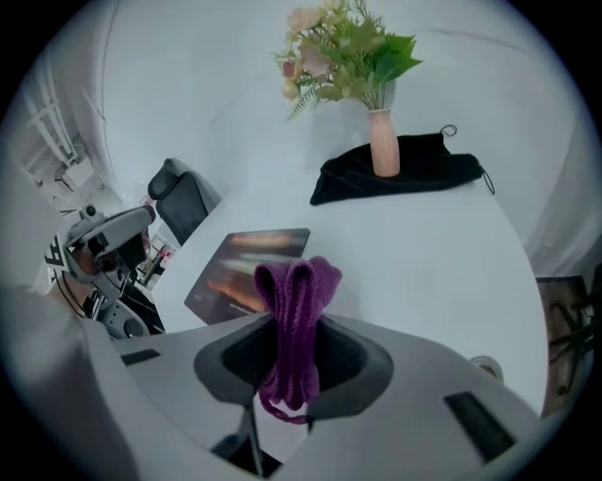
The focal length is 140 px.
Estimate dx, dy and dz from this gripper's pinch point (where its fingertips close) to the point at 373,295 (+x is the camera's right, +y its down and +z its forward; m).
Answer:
(0.089, 0.007, 0.034)

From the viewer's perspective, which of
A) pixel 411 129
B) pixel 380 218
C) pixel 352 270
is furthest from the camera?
pixel 411 129

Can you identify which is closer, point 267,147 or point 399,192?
point 399,192

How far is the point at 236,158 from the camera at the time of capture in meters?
0.520

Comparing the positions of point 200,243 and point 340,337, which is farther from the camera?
point 200,243

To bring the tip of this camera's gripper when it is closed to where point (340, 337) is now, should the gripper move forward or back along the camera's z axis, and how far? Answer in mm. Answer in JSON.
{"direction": "back", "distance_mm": 38}

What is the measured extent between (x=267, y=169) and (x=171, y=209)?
80.8 centimetres

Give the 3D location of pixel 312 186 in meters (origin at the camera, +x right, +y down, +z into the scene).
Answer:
(0.035, -0.142, 0.350)

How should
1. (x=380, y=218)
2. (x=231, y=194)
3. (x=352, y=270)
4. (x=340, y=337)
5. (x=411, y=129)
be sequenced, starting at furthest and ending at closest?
(x=231, y=194) → (x=411, y=129) → (x=380, y=218) → (x=352, y=270) → (x=340, y=337)

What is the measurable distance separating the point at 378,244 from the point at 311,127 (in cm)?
38.7

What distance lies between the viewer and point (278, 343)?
0.292 ft

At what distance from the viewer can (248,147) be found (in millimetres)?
465

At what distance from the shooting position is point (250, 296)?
0.198m

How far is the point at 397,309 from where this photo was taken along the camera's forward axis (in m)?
0.121

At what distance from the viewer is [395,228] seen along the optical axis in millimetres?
179

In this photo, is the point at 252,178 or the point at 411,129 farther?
the point at 252,178

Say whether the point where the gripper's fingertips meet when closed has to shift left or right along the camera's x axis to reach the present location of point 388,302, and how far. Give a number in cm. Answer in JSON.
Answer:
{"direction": "right", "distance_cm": 10.2}

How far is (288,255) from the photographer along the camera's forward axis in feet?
0.736

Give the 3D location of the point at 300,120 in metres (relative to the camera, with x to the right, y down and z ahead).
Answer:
(0.004, -0.354, 0.341)

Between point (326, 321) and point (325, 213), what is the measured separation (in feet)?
0.670

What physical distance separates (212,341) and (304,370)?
0.071 meters

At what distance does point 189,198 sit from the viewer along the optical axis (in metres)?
0.722

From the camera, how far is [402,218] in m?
0.185

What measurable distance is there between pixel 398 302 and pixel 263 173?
1.966ft

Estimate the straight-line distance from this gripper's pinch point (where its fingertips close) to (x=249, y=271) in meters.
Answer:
0.147

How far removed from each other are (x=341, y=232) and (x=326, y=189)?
0.124m

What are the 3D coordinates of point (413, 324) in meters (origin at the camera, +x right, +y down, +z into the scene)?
(0.112, 0.082, 0.105)
